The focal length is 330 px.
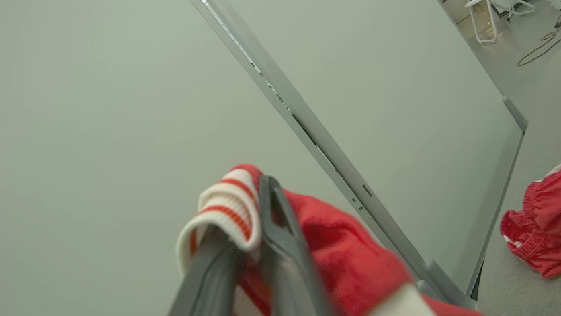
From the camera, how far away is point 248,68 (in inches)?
28.92

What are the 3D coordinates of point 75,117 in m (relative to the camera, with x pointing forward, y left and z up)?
(0.479, 0.321, 0.064)

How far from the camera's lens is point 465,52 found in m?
1.35

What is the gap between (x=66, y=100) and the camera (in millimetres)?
481

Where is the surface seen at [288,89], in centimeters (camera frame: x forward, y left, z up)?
(78.3, -2.0, 16.3)

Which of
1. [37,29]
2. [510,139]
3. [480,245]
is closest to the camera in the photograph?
[37,29]

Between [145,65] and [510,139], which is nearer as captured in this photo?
[145,65]

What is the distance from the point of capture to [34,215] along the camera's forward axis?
15.94 inches

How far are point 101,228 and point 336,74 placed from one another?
0.68 meters

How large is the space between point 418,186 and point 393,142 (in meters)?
0.14

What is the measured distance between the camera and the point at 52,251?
406mm

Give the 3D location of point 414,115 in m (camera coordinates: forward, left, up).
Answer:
(1.019, -0.397, 0.127)

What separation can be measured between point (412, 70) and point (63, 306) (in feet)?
3.62

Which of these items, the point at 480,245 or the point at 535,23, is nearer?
the point at 480,245

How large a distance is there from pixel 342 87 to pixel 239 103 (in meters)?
0.33

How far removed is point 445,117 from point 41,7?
1.12m

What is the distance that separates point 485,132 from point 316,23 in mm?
760

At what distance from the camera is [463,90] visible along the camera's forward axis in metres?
1.24

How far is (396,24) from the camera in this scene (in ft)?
3.71

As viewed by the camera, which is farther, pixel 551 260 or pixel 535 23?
pixel 535 23

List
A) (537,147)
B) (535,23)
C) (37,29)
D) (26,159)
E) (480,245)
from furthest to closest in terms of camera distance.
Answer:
(535,23) > (480,245) > (537,147) > (37,29) > (26,159)

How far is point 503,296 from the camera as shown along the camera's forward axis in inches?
20.36

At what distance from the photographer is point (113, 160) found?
493 millimetres
